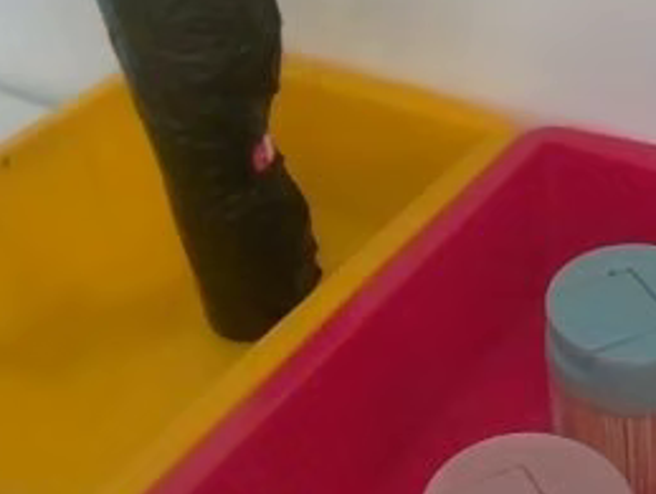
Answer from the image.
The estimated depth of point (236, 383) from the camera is 29.6 centimeters.
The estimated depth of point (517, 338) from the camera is 37.9 centimeters.
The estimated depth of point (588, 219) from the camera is 37.9 centimeters.
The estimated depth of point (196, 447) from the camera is 27.8 centimeters.
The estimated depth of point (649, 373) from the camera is 25.7 centimeters.
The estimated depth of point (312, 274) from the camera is 40.3 centimeters.
